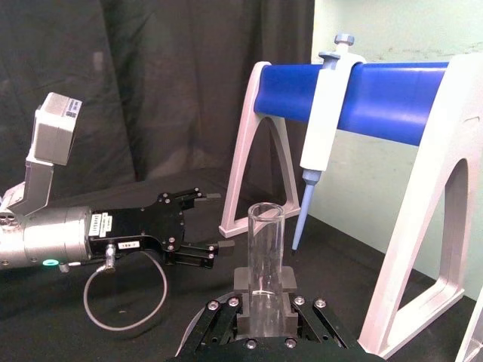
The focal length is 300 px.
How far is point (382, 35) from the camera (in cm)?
64.9
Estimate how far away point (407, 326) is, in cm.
31.4
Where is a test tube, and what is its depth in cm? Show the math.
Position in the image: (267, 271)
Edges: (249, 269), (281, 269)
Size in pixels = 281 - 249 = 32 px
True size ≈ 1.5 cm
Distance from the camera = focal length · true size / size in pixels = 300 · 1.5 / 32 = 14.1 cm
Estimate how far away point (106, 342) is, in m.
0.32
